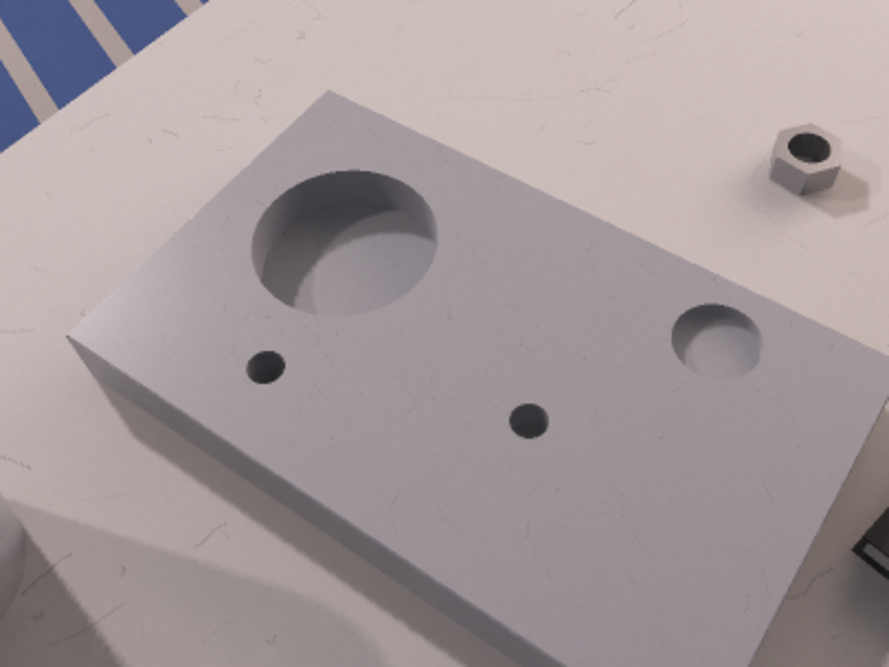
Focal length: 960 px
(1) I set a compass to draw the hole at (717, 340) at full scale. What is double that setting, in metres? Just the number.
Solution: 0.023
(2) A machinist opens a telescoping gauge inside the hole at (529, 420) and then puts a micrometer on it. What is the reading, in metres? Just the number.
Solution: 0.010
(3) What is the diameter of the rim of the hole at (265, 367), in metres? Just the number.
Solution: 0.010
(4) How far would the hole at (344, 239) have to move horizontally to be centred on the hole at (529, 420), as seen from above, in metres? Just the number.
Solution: 0.077
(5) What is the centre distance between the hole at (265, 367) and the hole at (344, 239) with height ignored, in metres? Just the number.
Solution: 0.045
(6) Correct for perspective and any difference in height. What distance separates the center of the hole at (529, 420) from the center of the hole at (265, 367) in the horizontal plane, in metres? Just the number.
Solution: 0.069
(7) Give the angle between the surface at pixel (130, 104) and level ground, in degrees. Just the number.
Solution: 0
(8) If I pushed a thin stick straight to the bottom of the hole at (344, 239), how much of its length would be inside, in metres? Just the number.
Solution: 0.014
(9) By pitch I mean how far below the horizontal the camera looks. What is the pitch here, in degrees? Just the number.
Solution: 56
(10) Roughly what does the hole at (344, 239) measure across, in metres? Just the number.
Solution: 0.053
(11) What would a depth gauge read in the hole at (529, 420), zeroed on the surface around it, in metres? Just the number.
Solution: 0.010
